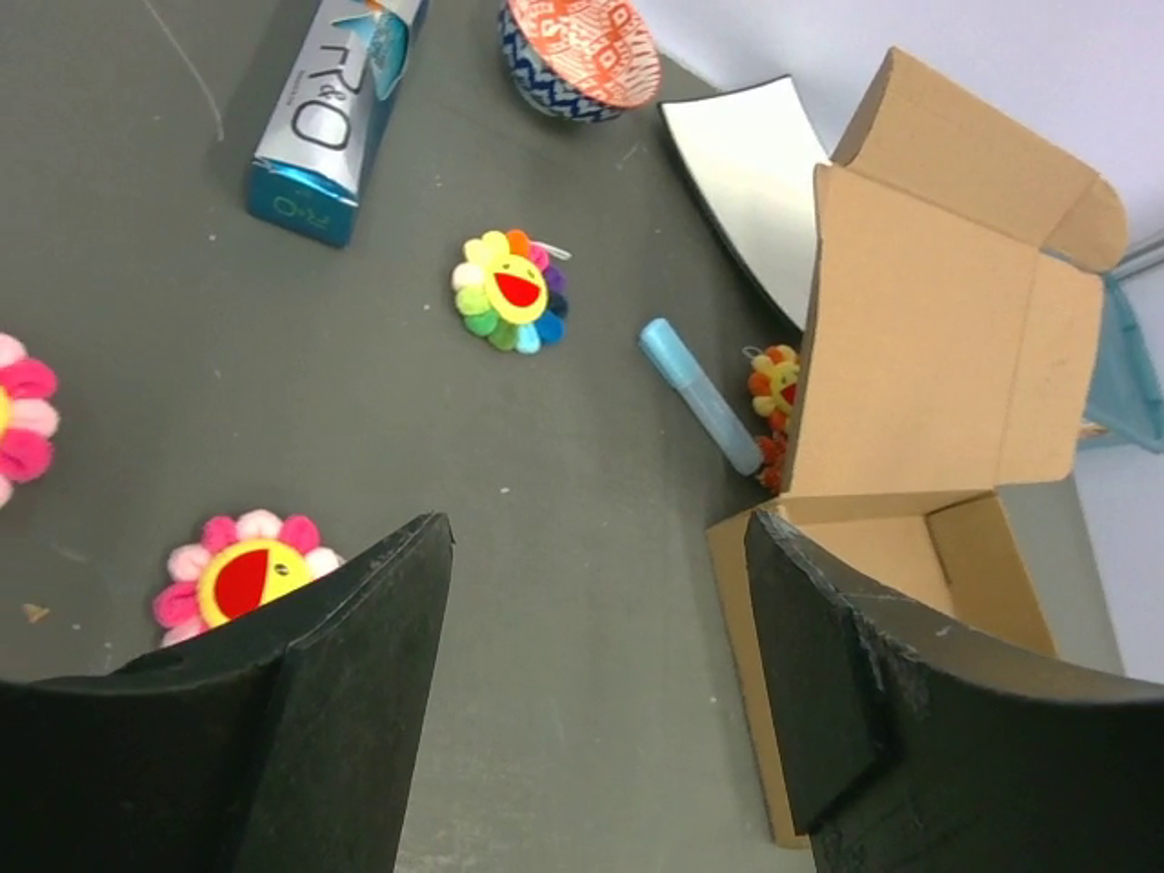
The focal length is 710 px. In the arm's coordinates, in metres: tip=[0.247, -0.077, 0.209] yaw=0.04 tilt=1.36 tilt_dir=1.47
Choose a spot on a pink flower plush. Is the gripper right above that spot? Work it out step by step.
Pink flower plush: pixel (251, 559)
Spot straight below the gripper: (333, 651)
Gap right in the image ~ -0.041 m
Gap up in the image ~ 0.028 m
Image right, in the arm's axes = (cos(yaw), sin(yaw)) = (cos(0.04), sin(0.04)) = (0.999, 0.040)
Image up, in the arm's axes = (-sin(yaw), cos(yaw)) = (-0.040, 0.999)
Move = gap right * image right + gap up * image up = -0.041 * (0.999, 0.040) + 0.028 * (-0.040, 0.999) = (-0.042, 0.026) m
Goal = tip + move = (0.247, -0.077) + (-0.042, 0.026) = (0.205, -0.051) m
Distance to move = sqrt((-0.042)**2 + 0.026**2) = 0.049 m
Lined up (within 0.02 m)? 0.049 >= 0.02, so no
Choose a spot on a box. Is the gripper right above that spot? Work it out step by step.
Box: pixel (968, 235)
Spot straight below the gripper: (333, 651)
Gap right in the image ~ 0.317 m
Gap up in the image ~ 0.270 m
Image right, in the arm's axes = (cos(yaw), sin(yaw)) = (cos(0.04), sin(0.04)) = (0.999, 0.040)
Image up, in the arm's axes = (-sin(yaw), cos(yaw)) = (-0.040, 0.999)
Move = gap right * image right + gap up * image up = 0.317 * (0.999, 0.040) + 0.270 * (-0.040, 0.999) = (0.306, 0.282) m
Goal = tip + move = (0.247, -0.077) + (0.306, 0.282) = (0.553, 0.205) m
Distance to move = sqrt(0.306**2 + 0.282**2) = 0.416 m
Lined up (within 0.02 m)? 0.416 >= 0.02, so no
